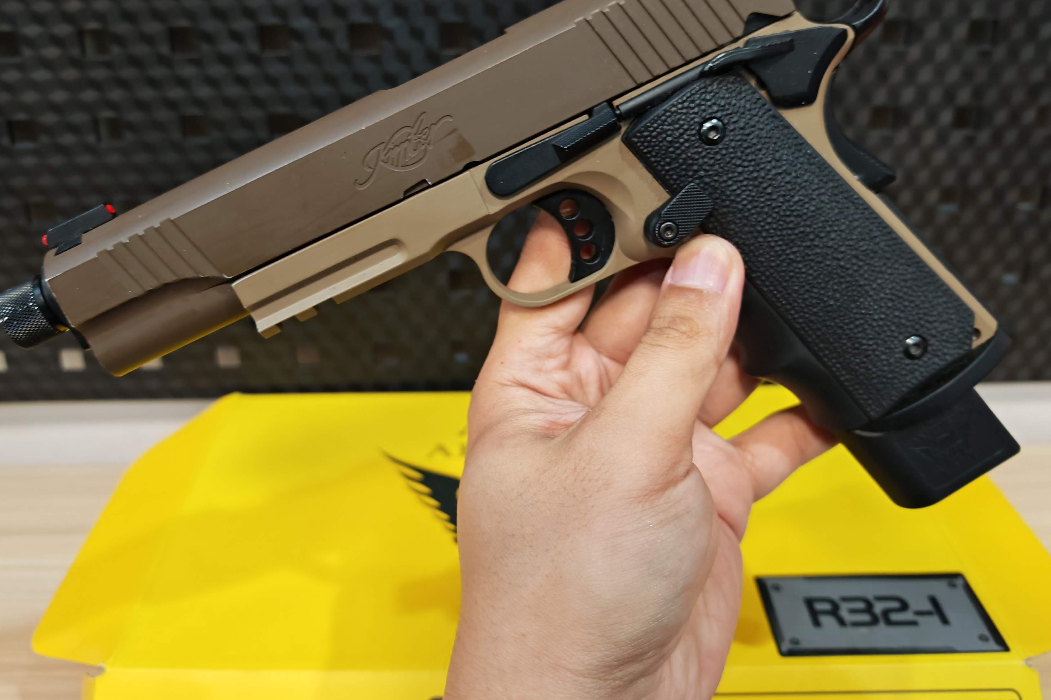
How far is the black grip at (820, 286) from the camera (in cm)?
23.9
